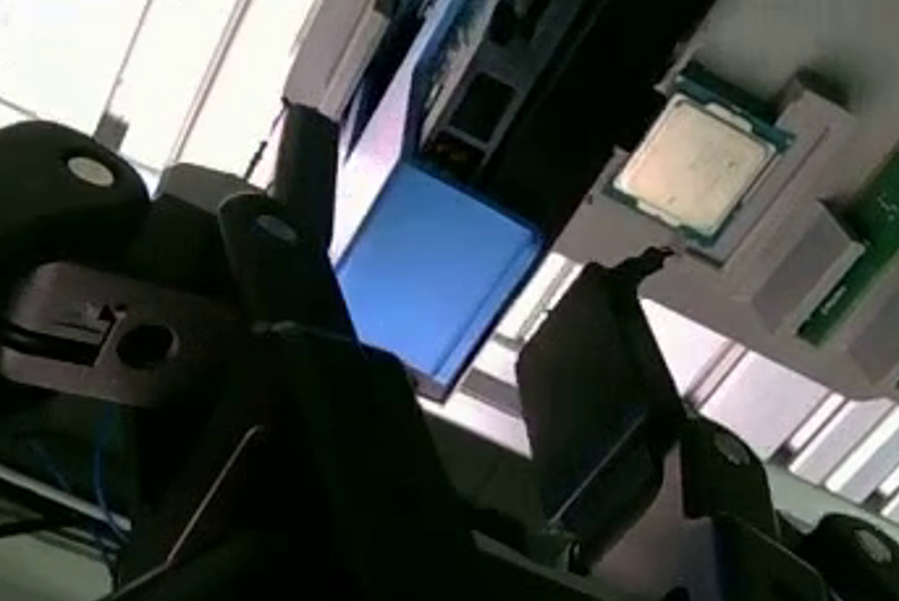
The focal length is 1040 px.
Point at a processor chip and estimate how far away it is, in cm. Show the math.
Position in the image: (701, 156)
Opposite edges: (660, 218), (733, 113)
Apparent size = sqrt((733 - 660)**2 + (218 - 113)**2) = 128 px
True size ~ 3.3 cm
Depth = focal length * true size / apparent size = 1040 * 3.3 / 128 = 26.8 cm
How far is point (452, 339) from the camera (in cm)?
14.1
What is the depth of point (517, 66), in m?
0.126
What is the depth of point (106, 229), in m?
0.101
